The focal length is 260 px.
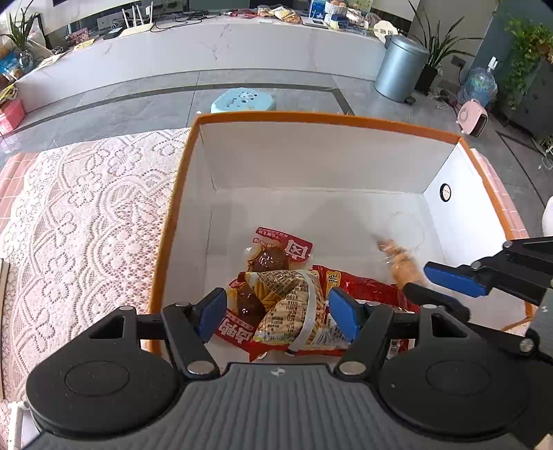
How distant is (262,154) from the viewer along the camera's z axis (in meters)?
0.26

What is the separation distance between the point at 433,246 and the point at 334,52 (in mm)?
1410

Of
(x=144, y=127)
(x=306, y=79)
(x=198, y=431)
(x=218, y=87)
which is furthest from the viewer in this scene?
(x=306, y=79)

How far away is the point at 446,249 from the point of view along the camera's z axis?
0.27 m

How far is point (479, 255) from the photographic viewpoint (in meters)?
0.21

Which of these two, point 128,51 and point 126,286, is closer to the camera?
point 126,286

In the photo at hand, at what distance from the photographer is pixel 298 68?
1.30 metres

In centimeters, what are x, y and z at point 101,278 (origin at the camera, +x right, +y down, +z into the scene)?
(-19.8, 5.2, 23.5)

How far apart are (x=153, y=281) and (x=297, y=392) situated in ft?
0.37

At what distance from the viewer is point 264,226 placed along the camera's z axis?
11.12 inches

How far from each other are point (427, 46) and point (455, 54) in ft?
1.53

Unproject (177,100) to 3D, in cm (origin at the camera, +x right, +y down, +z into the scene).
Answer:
(-48.8, -63.4, 106.7)

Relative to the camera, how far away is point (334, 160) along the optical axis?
0.27 metres

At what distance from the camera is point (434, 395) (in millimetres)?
44

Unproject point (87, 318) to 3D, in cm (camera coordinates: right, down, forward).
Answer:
(-20.6, 9.3, 20.9)

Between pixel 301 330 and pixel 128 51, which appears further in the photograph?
pixel 128 51

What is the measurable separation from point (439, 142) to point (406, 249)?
0.13 meters

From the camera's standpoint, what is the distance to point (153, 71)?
115.3 cm

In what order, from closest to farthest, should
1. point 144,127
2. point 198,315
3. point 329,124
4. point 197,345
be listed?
point 197,345 < point 198,315 < point 329,124 < point 144,127

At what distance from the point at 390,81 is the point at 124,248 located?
5.094 feet

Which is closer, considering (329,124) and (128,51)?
(329,124)

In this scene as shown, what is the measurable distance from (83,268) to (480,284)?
36.9 cm

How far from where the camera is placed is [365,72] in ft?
4.34
